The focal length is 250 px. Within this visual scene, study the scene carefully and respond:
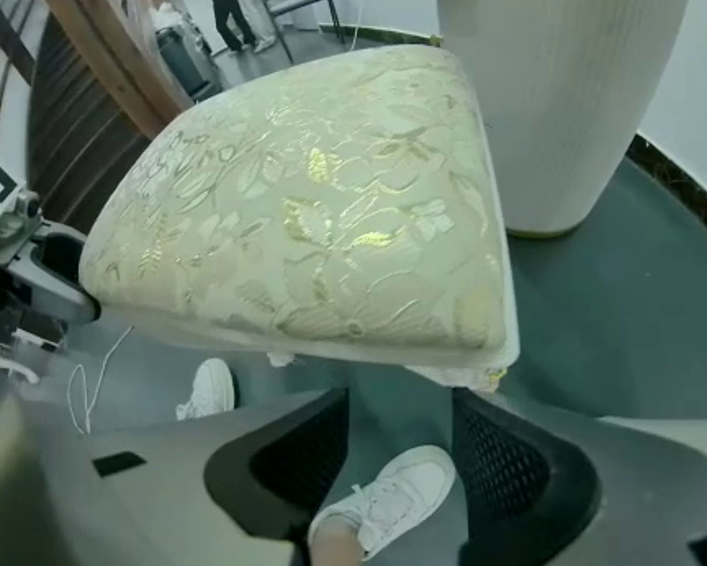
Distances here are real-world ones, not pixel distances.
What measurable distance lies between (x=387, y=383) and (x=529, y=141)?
506mm

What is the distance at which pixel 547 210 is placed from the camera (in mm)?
380

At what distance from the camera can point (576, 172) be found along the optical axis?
284 mm

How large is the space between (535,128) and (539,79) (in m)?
0.079

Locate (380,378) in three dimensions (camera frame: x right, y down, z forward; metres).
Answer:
(0.050, 0.192, 0.477)

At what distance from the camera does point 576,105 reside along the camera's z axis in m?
0.200

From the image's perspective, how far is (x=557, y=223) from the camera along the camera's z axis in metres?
0.400

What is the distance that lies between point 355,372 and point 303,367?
12.2cm

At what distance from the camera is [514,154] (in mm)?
328

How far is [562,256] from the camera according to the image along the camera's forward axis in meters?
0.423

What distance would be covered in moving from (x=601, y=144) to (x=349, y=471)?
2.401ft

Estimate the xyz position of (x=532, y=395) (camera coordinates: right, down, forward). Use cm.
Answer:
(32.1, 21.6, 36.2)

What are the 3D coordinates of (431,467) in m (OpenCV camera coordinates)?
(0.119, 0.315, 0.353)

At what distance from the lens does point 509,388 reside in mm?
384

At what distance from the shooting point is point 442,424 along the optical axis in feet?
1.316

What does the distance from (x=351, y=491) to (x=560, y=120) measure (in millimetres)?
732

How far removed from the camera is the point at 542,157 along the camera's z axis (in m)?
0.299

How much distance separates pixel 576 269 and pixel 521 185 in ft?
0.769
